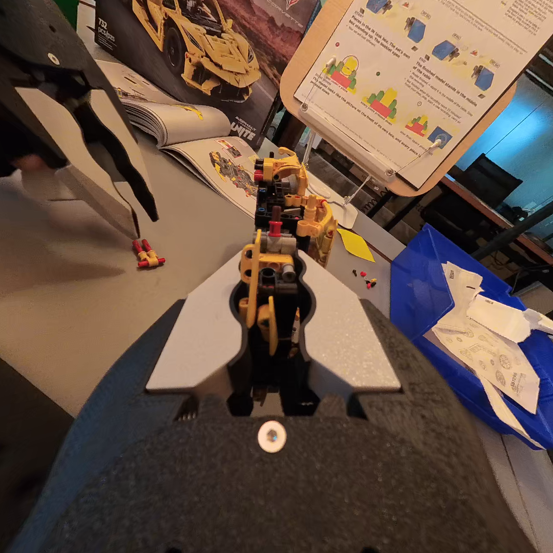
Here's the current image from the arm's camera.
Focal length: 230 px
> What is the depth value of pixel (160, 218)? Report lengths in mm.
264 millimetres
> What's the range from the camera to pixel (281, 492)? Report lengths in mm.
42 millimetres
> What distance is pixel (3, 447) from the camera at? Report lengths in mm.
102 millimetres
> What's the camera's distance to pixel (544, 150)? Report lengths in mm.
2761 millimetres
